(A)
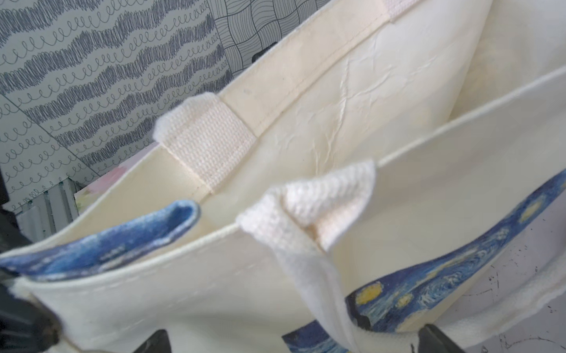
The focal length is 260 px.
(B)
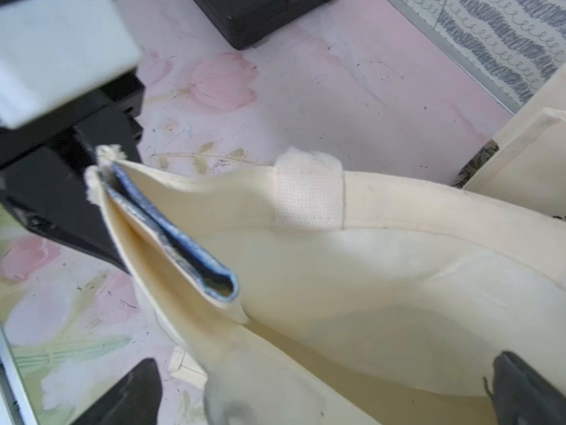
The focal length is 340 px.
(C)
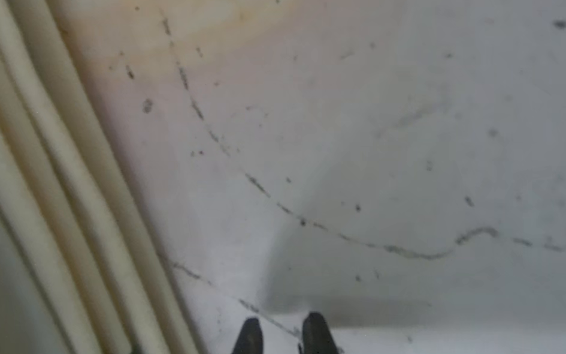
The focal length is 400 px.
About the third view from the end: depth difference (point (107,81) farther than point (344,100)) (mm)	289
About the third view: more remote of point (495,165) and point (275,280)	point (275,280)
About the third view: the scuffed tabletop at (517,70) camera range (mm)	72
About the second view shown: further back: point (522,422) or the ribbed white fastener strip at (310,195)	ribbed white fastener strip at (310,195)
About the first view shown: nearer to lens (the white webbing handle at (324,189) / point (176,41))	white webbing handle at (324,189)
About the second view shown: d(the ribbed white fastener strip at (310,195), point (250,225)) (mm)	34
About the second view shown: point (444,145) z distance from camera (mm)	472
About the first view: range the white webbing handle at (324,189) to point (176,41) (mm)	555
